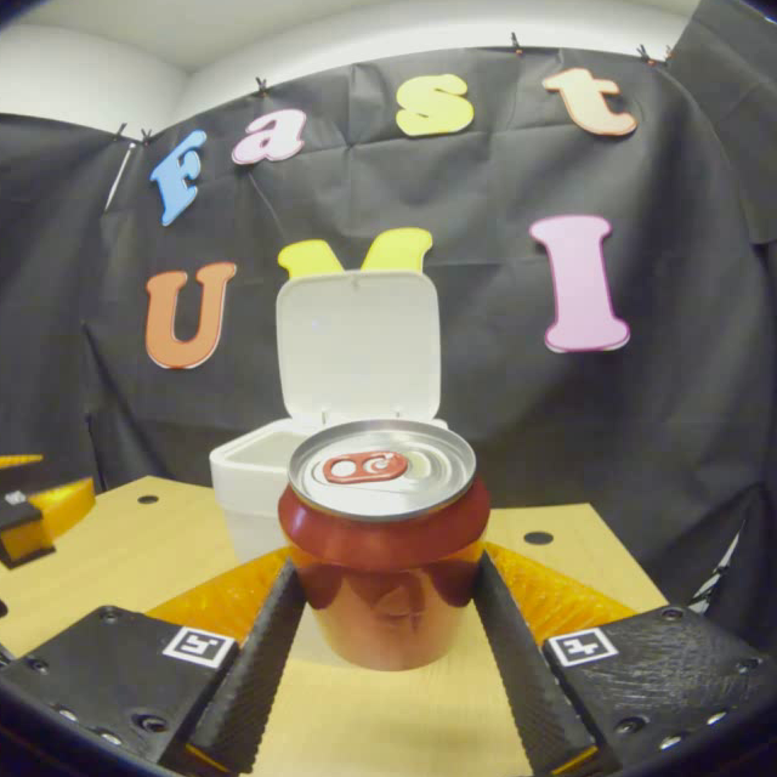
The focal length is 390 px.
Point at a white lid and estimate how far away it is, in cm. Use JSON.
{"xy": [359, 313], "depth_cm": 44.7}
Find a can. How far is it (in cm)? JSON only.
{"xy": [381, 508], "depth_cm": 9.3}
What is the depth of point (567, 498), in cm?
73.4
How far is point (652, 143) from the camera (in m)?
0.566
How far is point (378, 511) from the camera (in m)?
0.091
